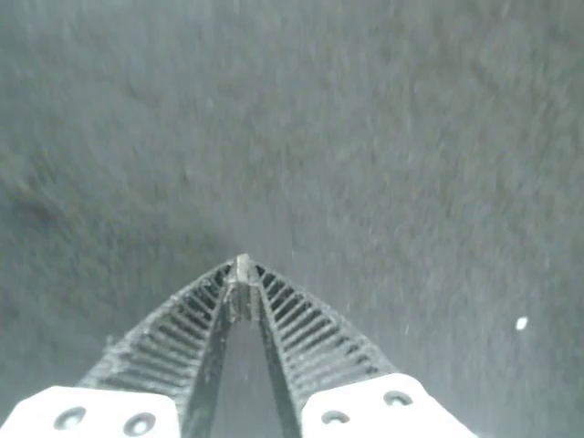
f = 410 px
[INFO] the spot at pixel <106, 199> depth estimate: 13.4 centimeters.
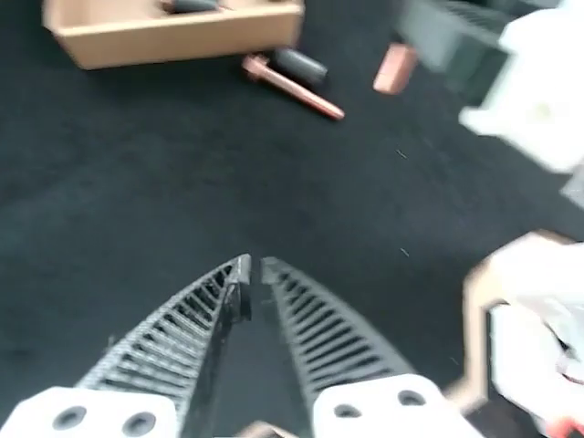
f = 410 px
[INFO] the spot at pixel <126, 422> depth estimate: 6.9 centimeters.
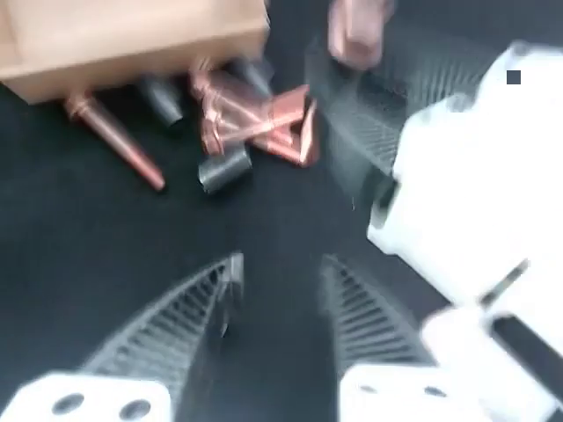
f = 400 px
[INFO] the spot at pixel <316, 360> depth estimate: 26.4 centimeters.
